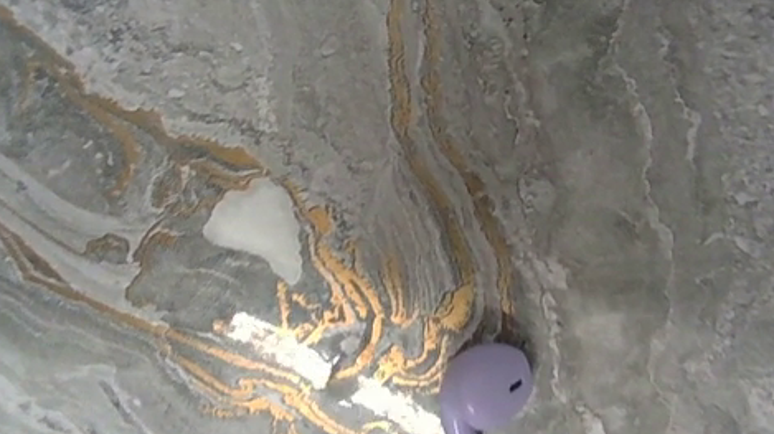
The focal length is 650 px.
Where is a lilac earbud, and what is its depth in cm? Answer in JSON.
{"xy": [486, 388], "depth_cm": 12.1}
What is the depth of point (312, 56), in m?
0.116
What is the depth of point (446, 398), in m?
0.126
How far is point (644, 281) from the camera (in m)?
0.118
